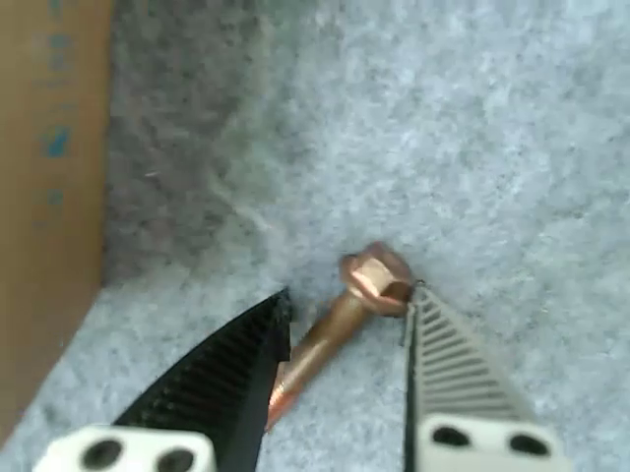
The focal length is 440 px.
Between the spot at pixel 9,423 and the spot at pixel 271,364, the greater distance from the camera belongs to the spot at pixel 271,364.
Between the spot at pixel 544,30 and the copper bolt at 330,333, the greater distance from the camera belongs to the copper bolt at 330,333.
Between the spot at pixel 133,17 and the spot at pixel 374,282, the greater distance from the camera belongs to the spot at pixel 374,282.
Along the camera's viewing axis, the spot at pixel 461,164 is 10.8 cm out.
